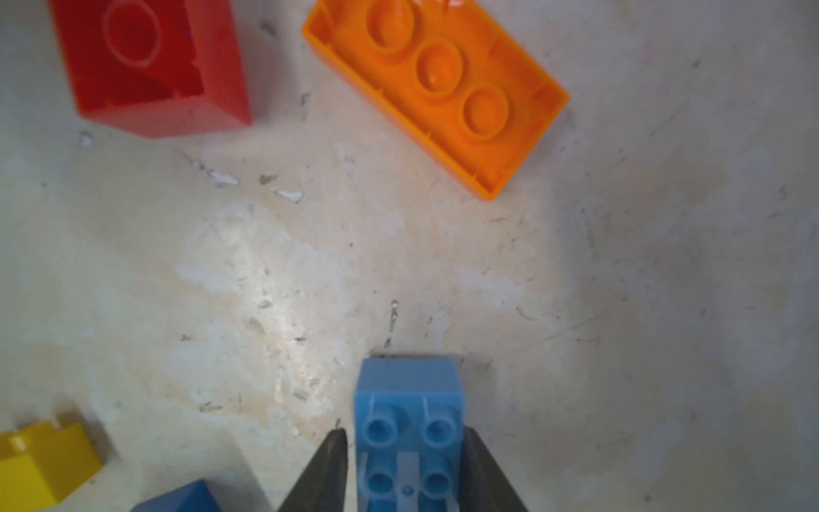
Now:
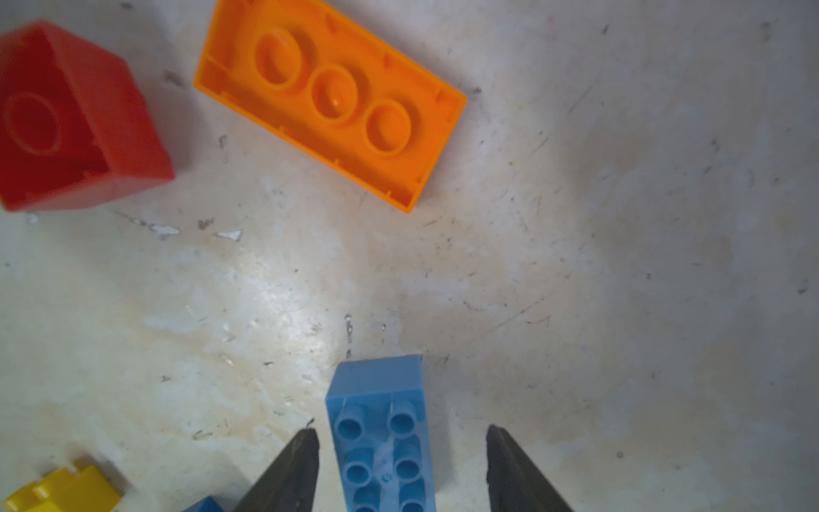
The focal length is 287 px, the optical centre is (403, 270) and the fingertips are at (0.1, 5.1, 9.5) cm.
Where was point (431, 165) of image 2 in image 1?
[521, 156]
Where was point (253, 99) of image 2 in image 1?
[352, 60]
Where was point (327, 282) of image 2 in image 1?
[381, 262]
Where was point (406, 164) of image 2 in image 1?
[493, 152]
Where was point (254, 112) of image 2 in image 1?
[355, 69]
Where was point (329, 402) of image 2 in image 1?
[359, 396]
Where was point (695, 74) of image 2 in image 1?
[774, 121]
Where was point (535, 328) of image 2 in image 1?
[584, 347]
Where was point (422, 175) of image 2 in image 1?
[511, 164]
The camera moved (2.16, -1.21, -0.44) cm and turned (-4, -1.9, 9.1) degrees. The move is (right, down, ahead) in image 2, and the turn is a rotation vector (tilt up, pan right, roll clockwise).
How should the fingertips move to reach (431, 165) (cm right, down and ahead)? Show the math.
In image 1: (521, 156)
Lens distortion: small
With the camera's turn undone = (521, 156) rotated by (4, 1.9, -9.1) degrees = (514, 111)
Parallax in x = 514 − 431 = 83 px
Pixels from centre = 514 − 403 = 111 px
Depth = (focal length × move right − pixels from centre × move ahead) ÷ parallax = (287 × 2.16 − 111 × (-0.44)) ÷ 83 = (619.92 − (-48.84)) ÷ 83 = 668.76 ÷ 83 = 8.1 cm
Right of the camera ≈ 0.8 cm
Down from the camera ≈ -2.8 cm
From the fingertips = (right, down, depth) − fingertips = (0.8, -2.8, 8.1) − (0.1, 5.1, 9.5) = (0.7, -7.9, -1.4) cm
Between the fingers? no
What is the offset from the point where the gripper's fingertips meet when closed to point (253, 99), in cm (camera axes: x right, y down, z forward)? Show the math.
In image 1: (352, 60)
Lens distortion: small
With the camera's turn undone = (352, 60) rotated by (4, 1.9, -9.1) degrees = (324, 40)
Parallax in x = 324 − 253 = 71 px
Pixels from centre = 324 − 403 = -79 px
Depth = (focal length × move right − pixels from centre × move ahead) ÷ parallax = (287 × 2.16 − (-79) × (-0.44)) ÷ 71 = (619.92 − 34.76) ÷ 71 = 585.16 ÷ 71 = 8.2 cm
Right of the camera ≈ -4.3 cm
Down from the camera ≈ -4.6 cm
From the fingertips = (right, down, depth) − fingertips = (-4.3, -4.6, 8.2) − (0.1, 5.1, 9.5) = (-4.4, -9.7, -1.3) cm
Between the fingers? no
